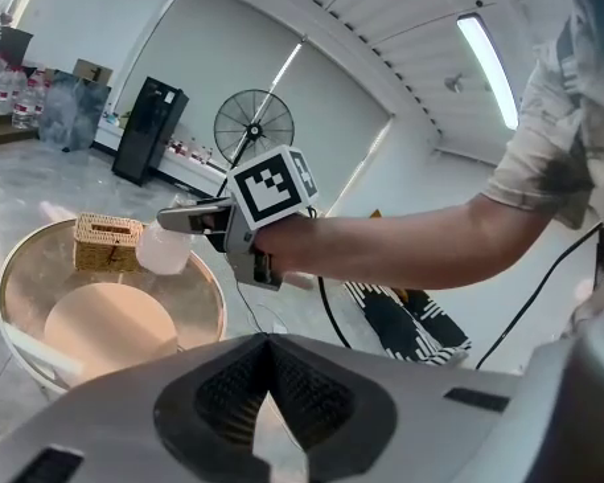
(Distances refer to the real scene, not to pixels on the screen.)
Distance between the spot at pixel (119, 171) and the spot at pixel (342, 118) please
317 cm
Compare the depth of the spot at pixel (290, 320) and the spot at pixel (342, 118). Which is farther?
the spot at pixel (342, 118)
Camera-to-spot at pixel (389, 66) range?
234 cm
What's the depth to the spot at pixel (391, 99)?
273 cm
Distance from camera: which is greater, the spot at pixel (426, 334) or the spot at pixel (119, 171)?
the spot at pixel (426, 334)
